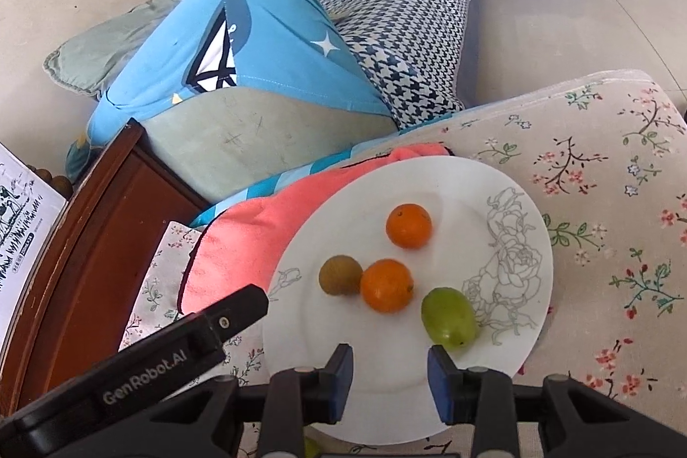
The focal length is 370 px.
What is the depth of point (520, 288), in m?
0.19
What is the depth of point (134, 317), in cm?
37.3
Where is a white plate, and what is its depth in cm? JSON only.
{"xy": [416, 409], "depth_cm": 18.6}
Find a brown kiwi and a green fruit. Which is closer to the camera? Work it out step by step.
Brown kiwi: at (340, 275), depth ≈ 24.6 cm
Green fruit: at (449, 317), depth ≈ 18.5 cm
Depths: 18.5 < 24.6
Closer: green fruit
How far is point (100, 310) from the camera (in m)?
0.35
